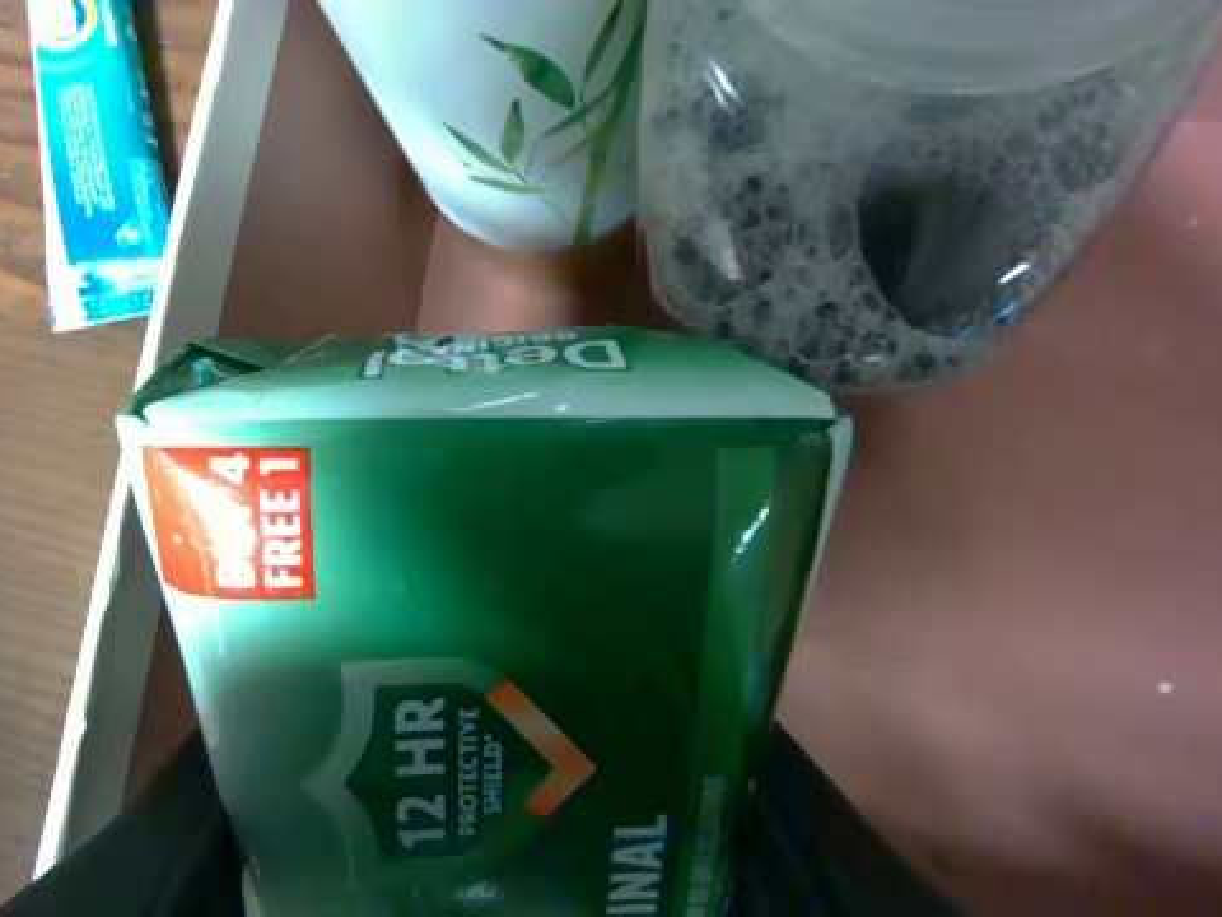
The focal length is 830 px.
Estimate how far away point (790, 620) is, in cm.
6.6
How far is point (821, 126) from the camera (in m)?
0.068
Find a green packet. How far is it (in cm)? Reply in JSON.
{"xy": [484, 526], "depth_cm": 6.2}
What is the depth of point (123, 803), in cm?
9.2
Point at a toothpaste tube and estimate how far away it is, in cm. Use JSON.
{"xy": [100, 143], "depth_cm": 18.4}
